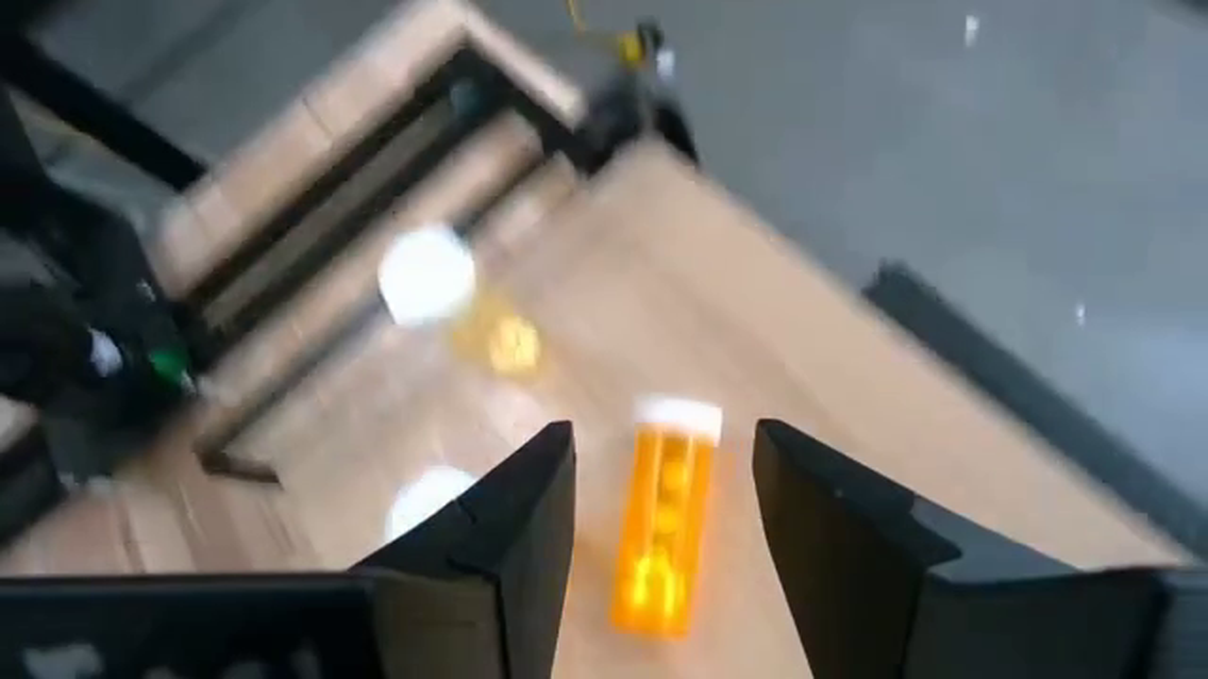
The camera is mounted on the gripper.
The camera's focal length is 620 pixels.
### In the image, should the orange bottle located at [663, 523] move up or down to reach the yellow bottle located at [446, 293]?
A: down
B: up
B

### To get to the yellow bottle located at [446, 293] in this view, which way must the orange bottle located at [663, 523] slide, left or right?
A: right
B: left
B

### Does the orange bottle located at [663, 523] span less than 1 centimeter in width?
A: Yes
B: No
B

